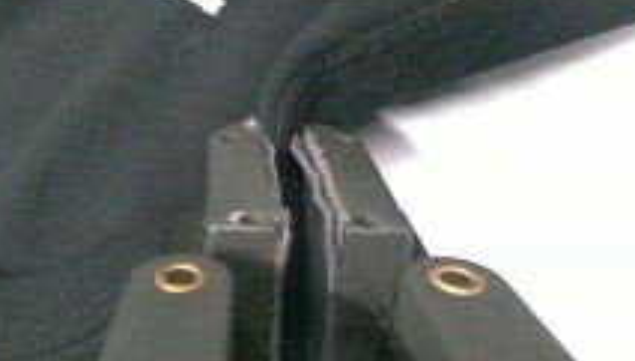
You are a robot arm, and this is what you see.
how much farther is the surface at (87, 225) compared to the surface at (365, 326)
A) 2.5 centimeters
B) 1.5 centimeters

A

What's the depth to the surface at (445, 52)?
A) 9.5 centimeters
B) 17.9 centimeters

A

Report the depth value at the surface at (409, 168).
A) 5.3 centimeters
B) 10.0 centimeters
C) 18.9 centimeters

B

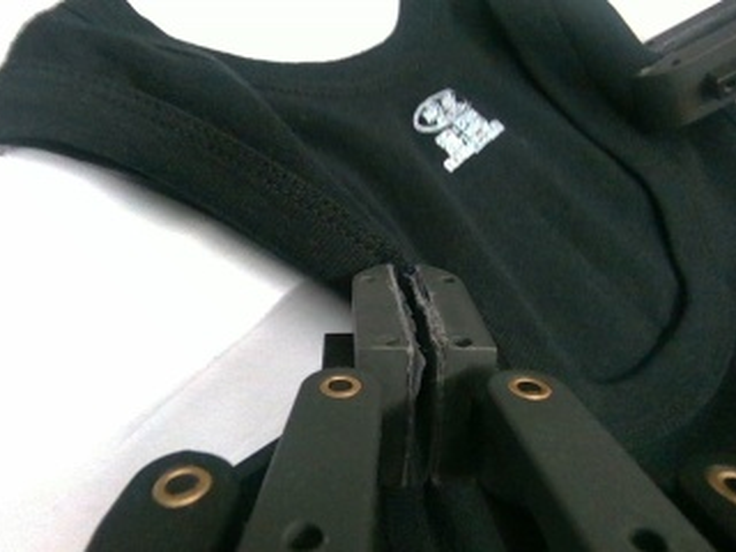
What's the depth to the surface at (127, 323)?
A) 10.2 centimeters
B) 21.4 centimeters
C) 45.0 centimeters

A

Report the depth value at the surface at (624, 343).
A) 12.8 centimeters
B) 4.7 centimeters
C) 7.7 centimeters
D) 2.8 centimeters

A

